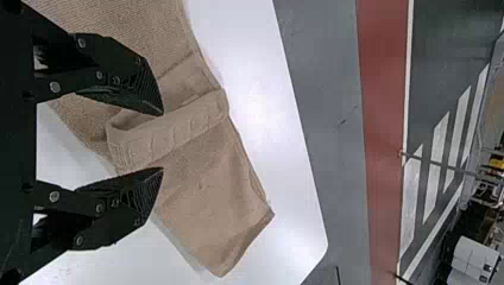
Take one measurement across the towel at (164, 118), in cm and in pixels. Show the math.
True span ≈ 17.5 cm
Endpoints: (95, 152), (222, 90)
Span in the image = sqrt((222 - 95)^2 + (152 - 90)^2) = 141 px
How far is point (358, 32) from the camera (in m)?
1.90
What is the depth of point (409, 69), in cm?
263.2
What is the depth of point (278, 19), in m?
1.41
